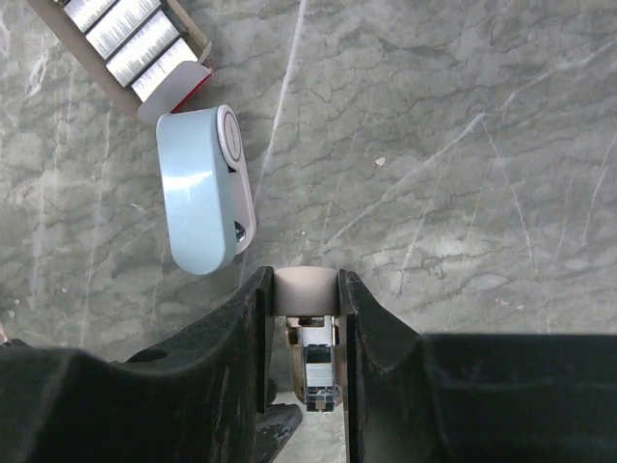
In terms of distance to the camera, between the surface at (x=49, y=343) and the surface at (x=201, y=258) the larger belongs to the surface at (x=49, y=343).
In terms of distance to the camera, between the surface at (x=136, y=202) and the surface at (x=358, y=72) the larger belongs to the surface at (x=136, y=202).
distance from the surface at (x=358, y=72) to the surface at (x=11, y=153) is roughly 0.168 metres
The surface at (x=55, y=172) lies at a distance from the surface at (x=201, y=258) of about 0.099 metres.
